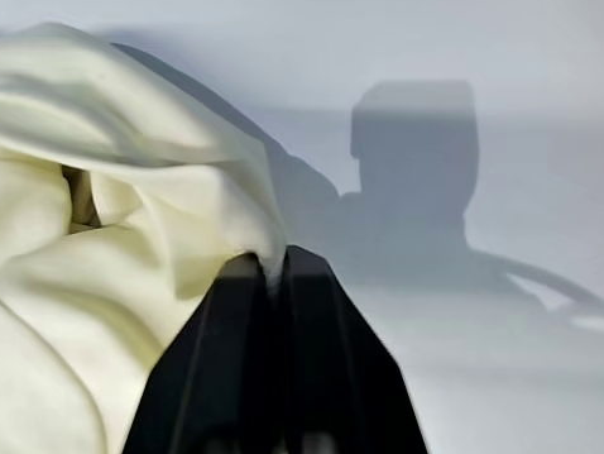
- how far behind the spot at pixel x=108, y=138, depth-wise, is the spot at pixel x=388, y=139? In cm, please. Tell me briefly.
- Roughly 4.3 centimetres farther from the camera.
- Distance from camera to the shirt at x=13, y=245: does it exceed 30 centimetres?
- No.
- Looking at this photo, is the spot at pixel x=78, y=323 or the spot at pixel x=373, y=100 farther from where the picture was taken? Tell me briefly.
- Probably the spot at pixel x=373, y=100.
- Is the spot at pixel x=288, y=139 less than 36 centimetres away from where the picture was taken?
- Yes.
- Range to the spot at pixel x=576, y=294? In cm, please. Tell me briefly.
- 13.6 centimetres.
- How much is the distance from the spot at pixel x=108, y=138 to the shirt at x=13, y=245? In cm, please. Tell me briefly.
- Straight line: 5.4 centimetres.
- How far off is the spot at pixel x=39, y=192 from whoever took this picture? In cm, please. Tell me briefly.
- It's roughly 12.7 centimetres from the lens.
